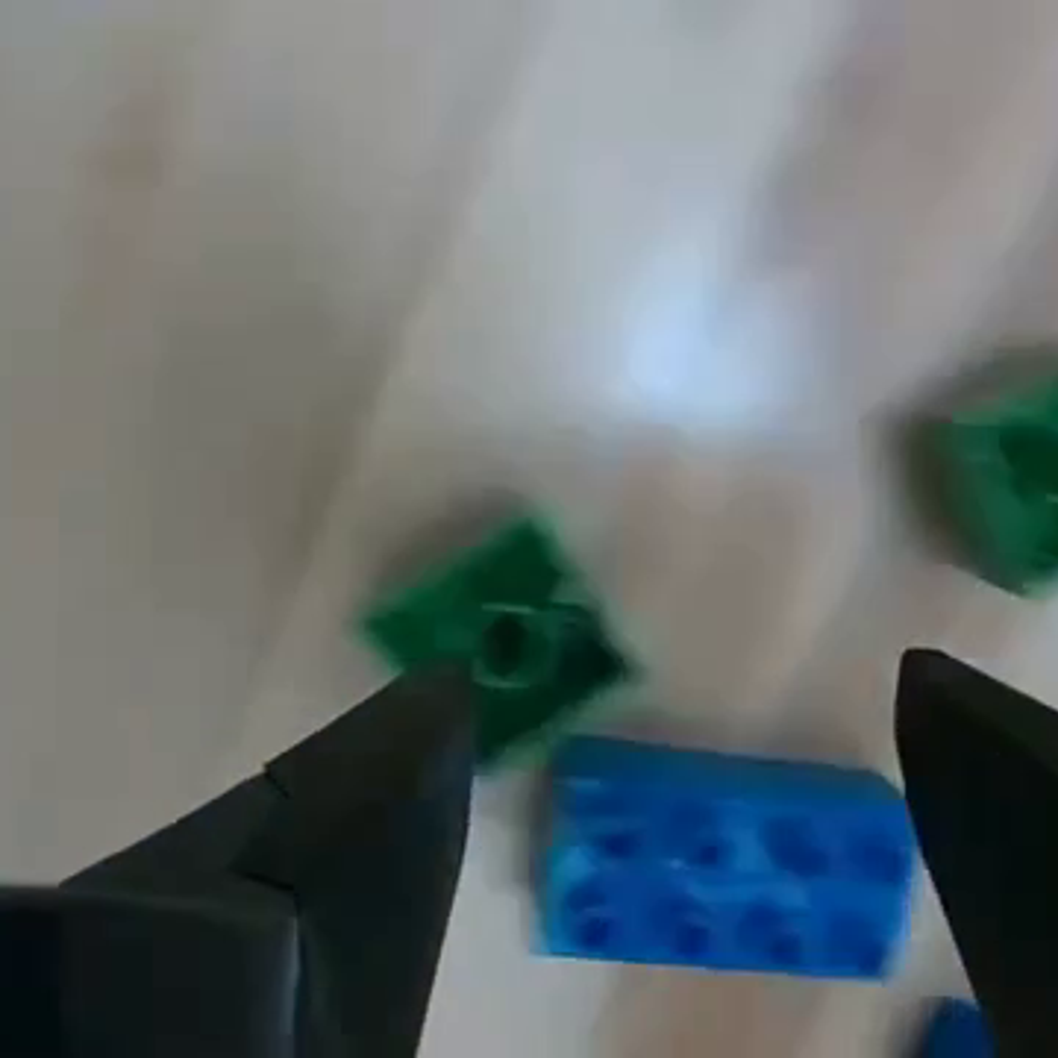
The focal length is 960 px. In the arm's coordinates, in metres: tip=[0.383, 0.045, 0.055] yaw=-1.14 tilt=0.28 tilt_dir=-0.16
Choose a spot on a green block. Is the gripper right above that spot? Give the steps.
Green block: pixel (504, 636)
Spot straight below the gripper: (616, 620)
Offset right in the image ~ -0.017 m
Offset up in the image ~ -0.002 m
Image right, in the arm's axes = (cos(yaw), sin(yaw)) = (cos(-1.14), sin(-1.14)) = (0.418, -0.909)
Image up, in the arm's axes = (-sin(yaw), cos(yaw)) = (0.909, 0.418)
Move = offset right * image right + offset up * image up = -0.017 * (0.418, -0.909) + (-0.002) * (0.909, 0.418) = (-0.009, 0.015) m
New position = tip + move = (0.383, 0.045) + (-0.009, 0.015) = (0.374, 0.060) m
Distance to move = sqrt((-0.009)**2 + 0.015**2) = 0.017 m
Lined up (within 0.02 m)? 0.017 < 0.02, so yes
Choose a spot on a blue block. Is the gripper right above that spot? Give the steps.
Blue block: pixel (724, 853)
Spot straight below the gripper: (616, 620)
Offset right in the image ~ 0.018 m
Offset up in the image ~ -0.039 m
Image right, in the arm's axes = (cos(yaw), sin(yaw)) = (cos(-1.14), sin(-1.14)) = (0.418, -0.909)
Image up, in the arm's axes = (-sin(yaw), cos(yaw)) = (0.909, 0.418)
Move = offset right * image right + offset up * image up = 0.018 * (0.418, -0.909) + (-0.039) * (0.909, 0.418) = (-0.028, -0.033) m
New position = tip + move = (0.383, 0.045) + (-0.028, -0.033) = (0.355, 0.012) m
Distance to move = sqrt((-0.028)**2 + (-0.033)**2) = 0.043 m
Lined up (within 0.02 m)? 0.043 >= 0.02, so no
